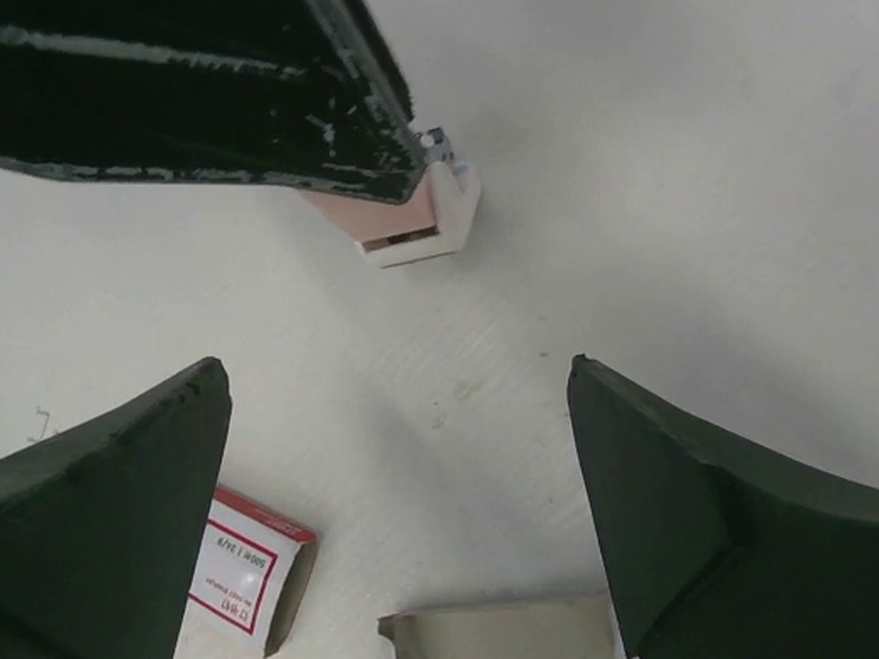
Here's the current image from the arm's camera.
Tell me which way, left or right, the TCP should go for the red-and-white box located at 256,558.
Left
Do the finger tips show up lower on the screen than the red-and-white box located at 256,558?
No
